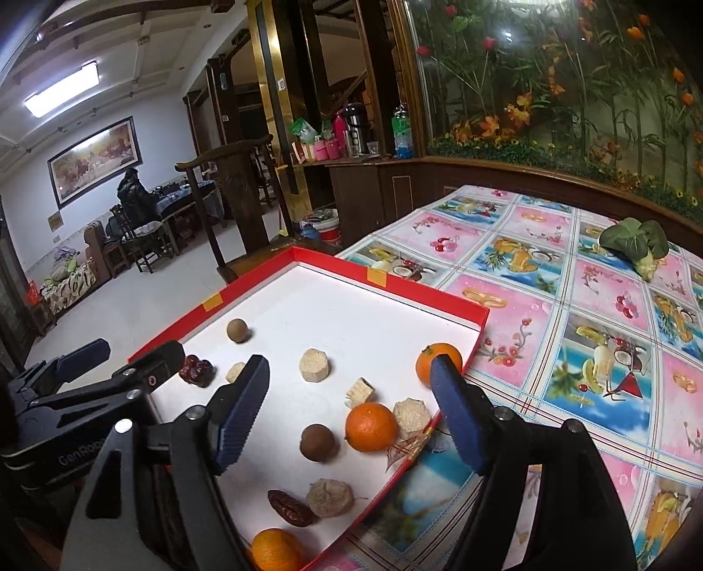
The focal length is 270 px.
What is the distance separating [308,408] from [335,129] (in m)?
2.013

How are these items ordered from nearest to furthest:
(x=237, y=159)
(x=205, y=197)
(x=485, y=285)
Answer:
(x=485, y=285), (x=237, y=159), (x=205, y=197)

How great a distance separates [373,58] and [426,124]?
53.8 cm

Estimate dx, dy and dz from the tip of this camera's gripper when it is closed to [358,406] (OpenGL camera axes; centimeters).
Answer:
(0.5, -3.7, -3.2)

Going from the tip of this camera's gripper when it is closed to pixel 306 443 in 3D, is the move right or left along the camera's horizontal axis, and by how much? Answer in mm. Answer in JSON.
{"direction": "left", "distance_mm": 27}

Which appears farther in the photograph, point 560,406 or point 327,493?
point 560,406

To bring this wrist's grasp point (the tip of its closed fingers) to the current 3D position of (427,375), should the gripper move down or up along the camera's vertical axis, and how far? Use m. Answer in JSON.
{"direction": "down", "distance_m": 0.024}

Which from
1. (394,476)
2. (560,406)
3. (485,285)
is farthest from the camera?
(485,285)

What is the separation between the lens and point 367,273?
0.294m

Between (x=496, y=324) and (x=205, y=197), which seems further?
(x=205, y=197)

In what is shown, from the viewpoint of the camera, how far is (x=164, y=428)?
61mm

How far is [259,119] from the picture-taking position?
3.873m

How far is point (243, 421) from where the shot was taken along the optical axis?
0.076 metres

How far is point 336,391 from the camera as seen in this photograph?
20.0 cm

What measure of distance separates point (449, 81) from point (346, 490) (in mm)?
1584

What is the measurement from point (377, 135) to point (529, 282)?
1.492 meters

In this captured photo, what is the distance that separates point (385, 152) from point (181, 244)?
304.5 centimetres

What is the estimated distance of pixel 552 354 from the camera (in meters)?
0.190

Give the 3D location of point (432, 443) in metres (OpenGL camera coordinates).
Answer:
(0.057, -0.105, -0.157)

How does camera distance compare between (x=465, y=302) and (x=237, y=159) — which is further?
(x=237, y=159)

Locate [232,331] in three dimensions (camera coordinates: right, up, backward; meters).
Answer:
(-0.113, -0.041, -0.246)

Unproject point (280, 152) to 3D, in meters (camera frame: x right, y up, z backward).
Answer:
(-0.567, 1.153, -2.019)

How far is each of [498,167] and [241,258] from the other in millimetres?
1255

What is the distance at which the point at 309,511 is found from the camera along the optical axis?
11.7 cm

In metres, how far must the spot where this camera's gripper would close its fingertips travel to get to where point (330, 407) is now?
0.079

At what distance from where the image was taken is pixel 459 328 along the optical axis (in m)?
0.238

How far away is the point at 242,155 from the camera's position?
101.5 centimetres
